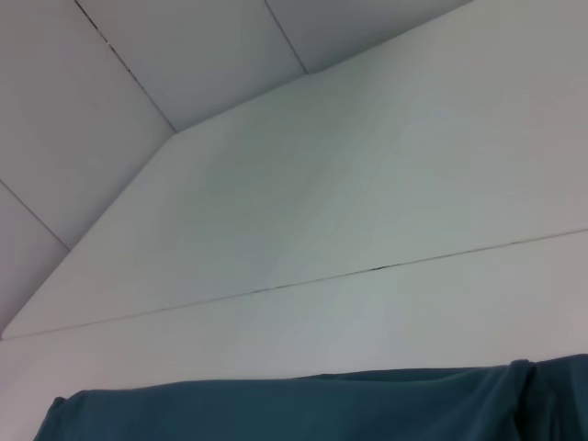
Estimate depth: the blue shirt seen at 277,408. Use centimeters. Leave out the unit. 41.5
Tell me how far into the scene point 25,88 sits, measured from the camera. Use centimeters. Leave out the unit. 102.0
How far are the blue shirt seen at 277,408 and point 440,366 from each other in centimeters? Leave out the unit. 12.8
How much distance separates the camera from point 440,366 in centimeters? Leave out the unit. 36.3
